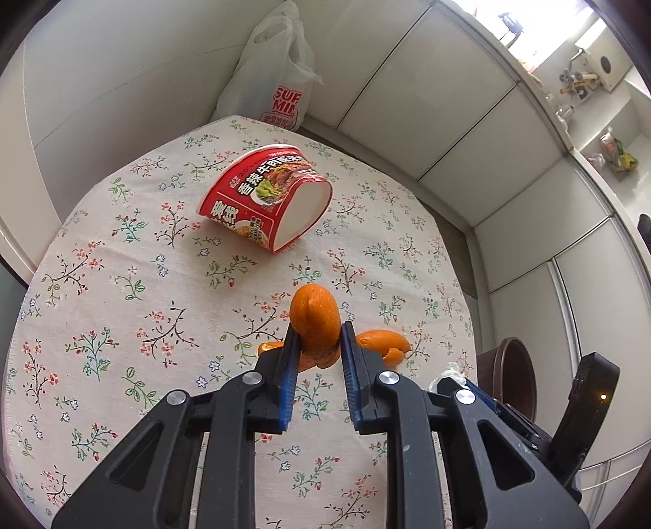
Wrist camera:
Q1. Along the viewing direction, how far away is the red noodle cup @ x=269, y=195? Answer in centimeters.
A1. approximately 20.9 centimeters

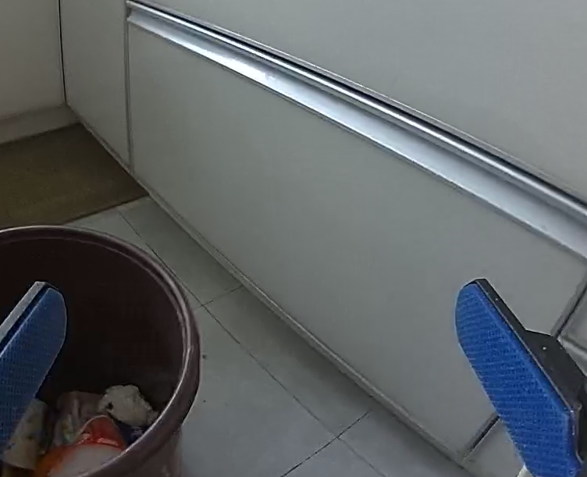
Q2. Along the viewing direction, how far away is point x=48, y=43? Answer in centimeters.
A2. approximately 93.5 centimeters

